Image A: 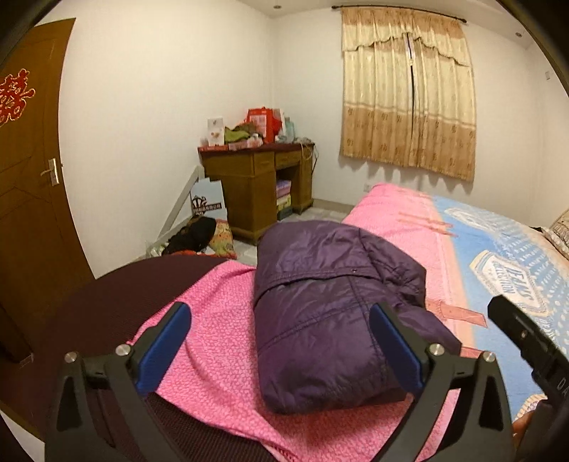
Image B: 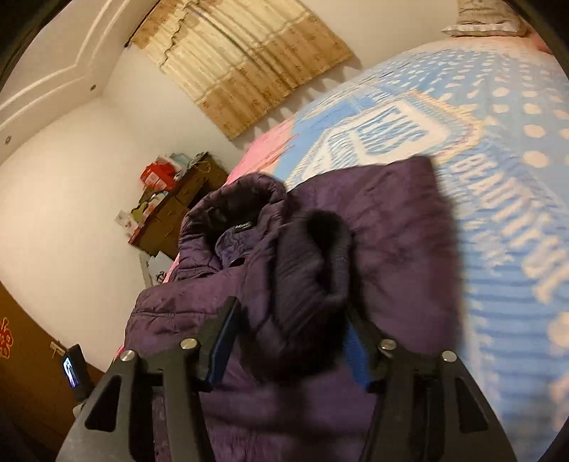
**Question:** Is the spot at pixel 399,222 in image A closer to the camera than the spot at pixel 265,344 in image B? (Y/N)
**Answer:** N.

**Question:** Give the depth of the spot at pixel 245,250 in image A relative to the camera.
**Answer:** 1739 mm.

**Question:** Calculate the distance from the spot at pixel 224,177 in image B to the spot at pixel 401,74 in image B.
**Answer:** 2065 mm.

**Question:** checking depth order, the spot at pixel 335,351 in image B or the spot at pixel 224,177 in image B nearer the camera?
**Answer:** The spot at pixel 335,351 in image B.

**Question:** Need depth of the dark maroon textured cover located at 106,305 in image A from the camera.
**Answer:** 323 mm.

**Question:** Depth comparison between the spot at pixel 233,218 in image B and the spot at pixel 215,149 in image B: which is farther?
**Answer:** The spot at pixel 215,149 in image B.

